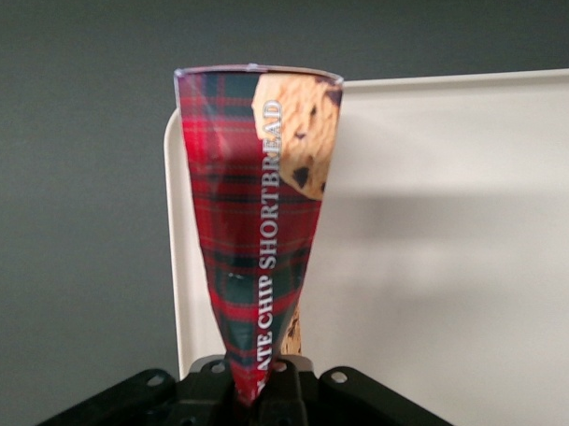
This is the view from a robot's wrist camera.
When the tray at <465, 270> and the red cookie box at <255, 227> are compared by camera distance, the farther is the tray.
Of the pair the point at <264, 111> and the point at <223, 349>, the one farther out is the point at <223, 349>.
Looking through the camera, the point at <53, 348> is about 10.7 inches away.
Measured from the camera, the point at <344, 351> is 9.7 inches away.
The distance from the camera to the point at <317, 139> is 3.3 inches.
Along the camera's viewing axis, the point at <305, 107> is 3.1 inches out.
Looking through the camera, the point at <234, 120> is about 3.0 inches away.
